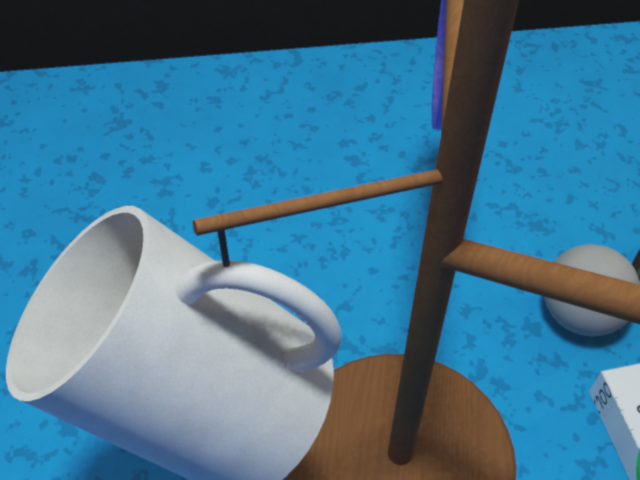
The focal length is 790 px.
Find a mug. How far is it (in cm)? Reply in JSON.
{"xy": [176, 352], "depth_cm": 27.6}
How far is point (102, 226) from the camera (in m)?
0.321
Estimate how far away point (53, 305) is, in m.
0.328
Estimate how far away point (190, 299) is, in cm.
27.8
